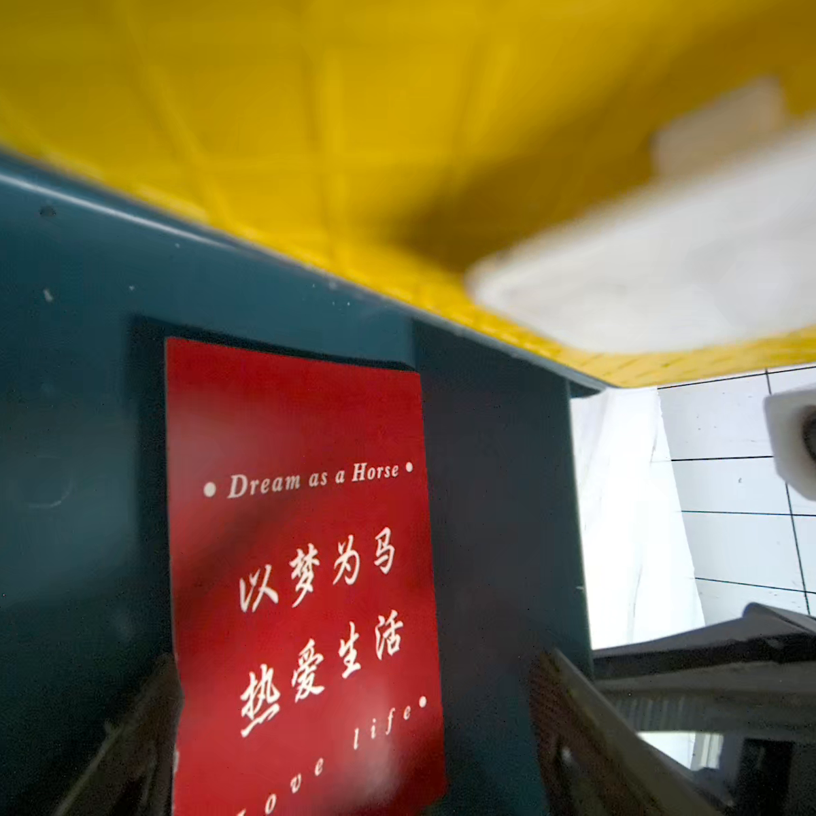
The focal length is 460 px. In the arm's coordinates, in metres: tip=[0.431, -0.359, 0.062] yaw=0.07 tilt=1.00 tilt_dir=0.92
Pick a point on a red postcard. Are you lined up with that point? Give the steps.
Red postcard: at (311, 729)
Where the gripper would land if lowered vertically: (273, 646)
Error right in the image ≈ 0.013 m
Error up in the image ≈ -0.020 m
Image right, in the arm's axes = (cos(yaw), sin(yaw)) = (cos(0.07), sin(0.07)) = (0.998, 0.070)
Image up, in the arm's axes = (-sin(yaw), cos(yaw)) = (-0.070, 0.998)
Move = error right × image right + error up × image up = 0.013 × (0.998, 0.070) + (-0.020) × (-0.070, 0.998) = (0.014, -0.019) m
Target = tip + move = (0.431, -0.359) + (0.014, -0.019) = (0.445, -0.378) m
Distance to move = √(0.014² + (-0.019)²) = 0.024 m
Lined up (within 0.02 m)? 0.024 ≥ 0.02, so no
